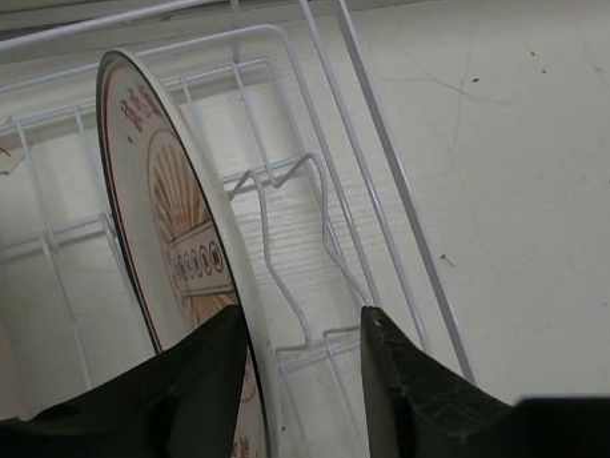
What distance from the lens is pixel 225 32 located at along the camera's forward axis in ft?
1.02

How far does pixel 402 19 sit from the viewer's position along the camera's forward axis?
34.1 centimetres

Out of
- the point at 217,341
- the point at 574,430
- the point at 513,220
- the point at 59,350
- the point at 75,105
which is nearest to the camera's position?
the point at 574,430

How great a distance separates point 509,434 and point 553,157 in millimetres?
341

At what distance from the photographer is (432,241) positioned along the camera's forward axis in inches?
12.62

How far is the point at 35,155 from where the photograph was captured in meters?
0.30

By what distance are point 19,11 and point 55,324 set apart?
0.581 feet

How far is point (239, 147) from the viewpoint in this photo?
0.32 metres

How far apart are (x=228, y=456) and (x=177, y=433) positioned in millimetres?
46

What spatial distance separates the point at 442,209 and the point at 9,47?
10.44 inches

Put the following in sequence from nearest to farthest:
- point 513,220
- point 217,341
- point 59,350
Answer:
point 217,341 < point 59,350 < point 513,220

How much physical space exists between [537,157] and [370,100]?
0.12 metres

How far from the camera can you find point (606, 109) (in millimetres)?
349

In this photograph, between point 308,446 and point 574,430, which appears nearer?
point 574,430

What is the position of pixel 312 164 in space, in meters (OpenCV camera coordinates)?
(0.005, -0.039, 0.319)

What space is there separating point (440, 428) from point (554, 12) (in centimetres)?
37.3

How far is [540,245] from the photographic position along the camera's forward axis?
32.9 centimetres

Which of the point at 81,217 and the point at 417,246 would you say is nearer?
the point at 81,217

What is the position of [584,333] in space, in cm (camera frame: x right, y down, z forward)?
(17.8, 6.7, 32.3)

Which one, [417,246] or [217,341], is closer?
[217,341]

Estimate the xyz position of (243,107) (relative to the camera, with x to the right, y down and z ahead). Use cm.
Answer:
(-3.7, -7.2, 31.9)

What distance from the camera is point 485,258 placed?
0.32m

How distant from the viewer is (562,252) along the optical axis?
33.0 centimetres
